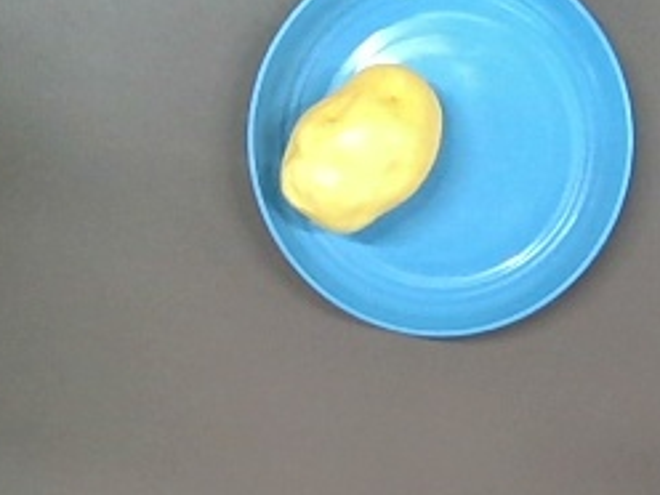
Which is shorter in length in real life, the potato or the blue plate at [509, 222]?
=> the potato
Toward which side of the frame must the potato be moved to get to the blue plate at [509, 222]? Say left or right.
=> right
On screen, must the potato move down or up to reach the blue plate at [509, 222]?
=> down
